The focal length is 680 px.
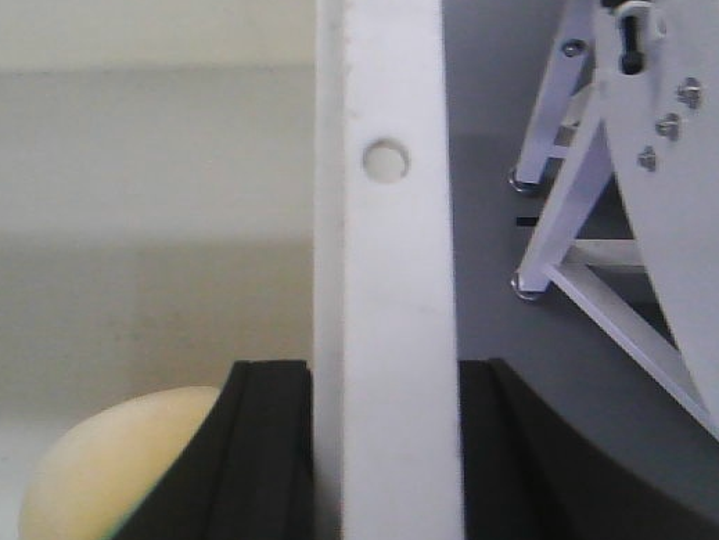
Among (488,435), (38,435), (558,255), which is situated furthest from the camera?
(558,255)

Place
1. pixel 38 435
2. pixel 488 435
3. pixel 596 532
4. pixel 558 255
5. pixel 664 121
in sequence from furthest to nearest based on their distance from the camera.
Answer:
pixel 558 255, pixel 664 121, pixel 38 435, pixel 488 435, pixel 596 532

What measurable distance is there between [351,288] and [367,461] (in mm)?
20

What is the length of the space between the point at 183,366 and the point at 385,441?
25.1cm

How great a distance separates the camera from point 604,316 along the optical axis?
1.050 metres

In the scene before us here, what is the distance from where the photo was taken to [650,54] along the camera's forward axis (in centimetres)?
47.0

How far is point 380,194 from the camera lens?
0.086 metres

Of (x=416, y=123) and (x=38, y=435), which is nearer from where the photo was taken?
(x=416, y=123)

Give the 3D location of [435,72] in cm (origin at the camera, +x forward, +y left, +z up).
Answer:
(9.2, -1.0, 2.7)

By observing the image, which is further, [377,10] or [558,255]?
[558,255]

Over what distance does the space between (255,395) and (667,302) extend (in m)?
0.481

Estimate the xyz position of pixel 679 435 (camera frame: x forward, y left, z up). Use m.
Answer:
(1.107, -0.506, -0.261)

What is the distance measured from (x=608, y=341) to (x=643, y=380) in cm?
8.0

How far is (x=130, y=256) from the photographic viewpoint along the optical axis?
32.5 cm

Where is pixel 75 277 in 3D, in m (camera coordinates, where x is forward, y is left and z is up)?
(0.326, 0.133, -0.003)

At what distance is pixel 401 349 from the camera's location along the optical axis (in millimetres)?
80

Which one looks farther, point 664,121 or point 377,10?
point 664,121

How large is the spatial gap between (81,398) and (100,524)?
0.215 ft

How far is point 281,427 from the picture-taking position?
0.090m

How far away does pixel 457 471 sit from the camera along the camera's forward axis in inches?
2.96

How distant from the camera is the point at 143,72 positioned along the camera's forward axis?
339 millimetres

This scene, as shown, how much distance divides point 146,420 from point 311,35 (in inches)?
7.08

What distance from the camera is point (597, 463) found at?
0.080 metres
